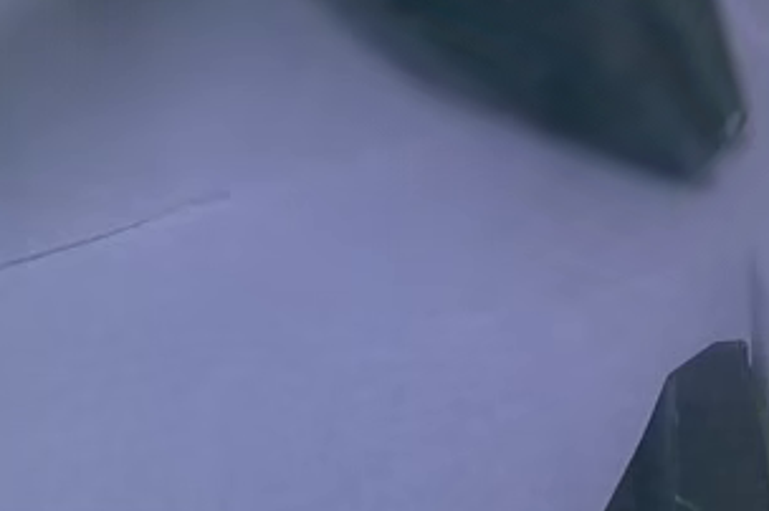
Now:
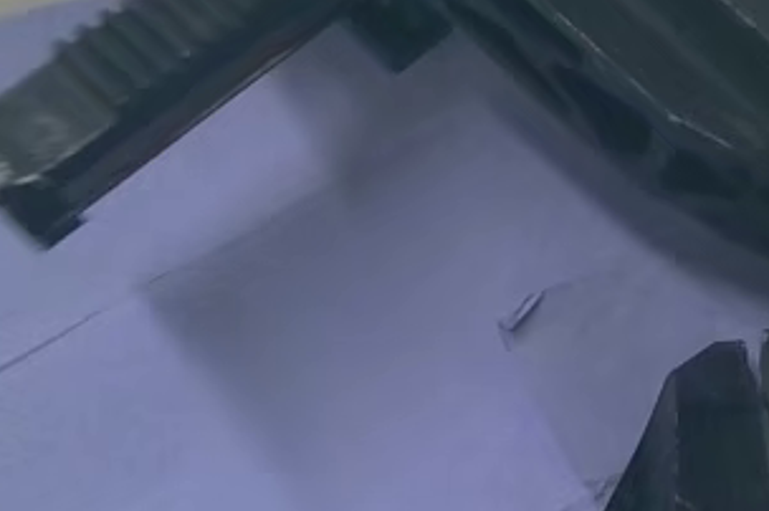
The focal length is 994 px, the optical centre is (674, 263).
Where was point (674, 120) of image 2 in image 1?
moved
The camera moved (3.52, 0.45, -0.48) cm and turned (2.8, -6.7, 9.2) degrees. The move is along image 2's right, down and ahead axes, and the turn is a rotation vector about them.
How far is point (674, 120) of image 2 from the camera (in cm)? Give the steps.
In image 1: it moved, so can't triangulate
Estimated depth ~ 8.6 cm
